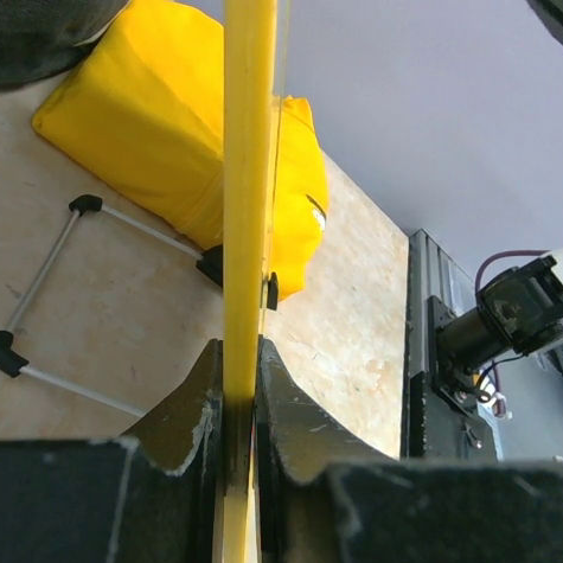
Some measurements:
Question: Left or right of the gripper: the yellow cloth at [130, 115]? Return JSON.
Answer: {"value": "left"}

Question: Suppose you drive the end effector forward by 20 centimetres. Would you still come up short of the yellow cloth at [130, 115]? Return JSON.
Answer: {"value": true}

